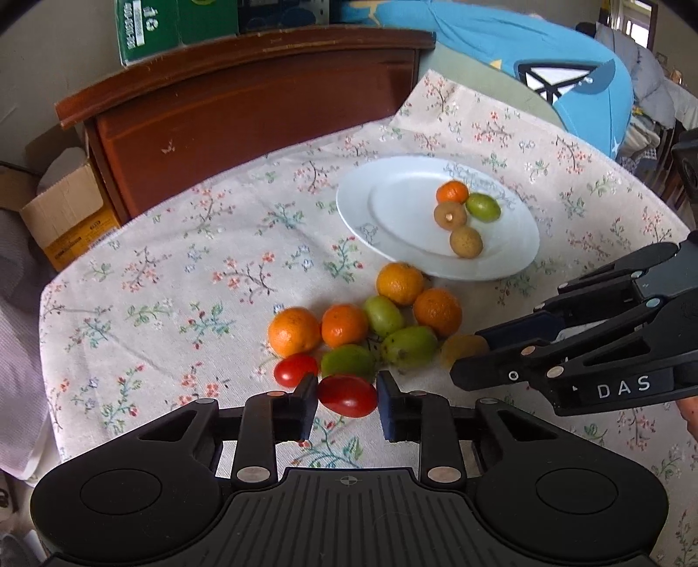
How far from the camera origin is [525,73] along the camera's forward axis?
299 mm

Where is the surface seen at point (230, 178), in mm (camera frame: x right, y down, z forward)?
(-135, -139, 333)

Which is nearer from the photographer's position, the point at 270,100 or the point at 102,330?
the point at 102,330

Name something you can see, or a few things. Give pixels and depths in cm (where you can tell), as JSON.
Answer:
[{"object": "red tomato", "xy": [296, 370]}, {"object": "dark wooden cabinet", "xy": [244, 117], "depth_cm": 30.4}, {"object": "white plate", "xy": [392, 218], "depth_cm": 29.7}, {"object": "blue cloth", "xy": [545, 61], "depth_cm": 26.8}, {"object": "cardboard box", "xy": [65, 213]}]

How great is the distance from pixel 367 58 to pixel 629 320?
41.9 cm

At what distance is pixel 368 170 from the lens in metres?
0.338

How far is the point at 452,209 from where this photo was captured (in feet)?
0.897

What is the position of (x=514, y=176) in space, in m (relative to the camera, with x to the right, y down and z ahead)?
(0.223, -0.170, 0.380)

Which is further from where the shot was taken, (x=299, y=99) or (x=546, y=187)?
(x=546, y=187)

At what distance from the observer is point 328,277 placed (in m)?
0.250

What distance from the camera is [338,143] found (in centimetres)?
40.5

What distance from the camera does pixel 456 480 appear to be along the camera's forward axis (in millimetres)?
57

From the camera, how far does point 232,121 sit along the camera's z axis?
297mm

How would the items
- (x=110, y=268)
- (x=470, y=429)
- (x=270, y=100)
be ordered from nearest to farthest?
(x=470, y=429)
(x=110, y=268)
(x=270, y=100)

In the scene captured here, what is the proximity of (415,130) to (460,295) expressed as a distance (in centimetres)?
32.8

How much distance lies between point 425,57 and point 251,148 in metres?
0.319

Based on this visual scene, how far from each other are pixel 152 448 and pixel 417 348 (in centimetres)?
15.6

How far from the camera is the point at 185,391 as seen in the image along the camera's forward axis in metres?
0.187
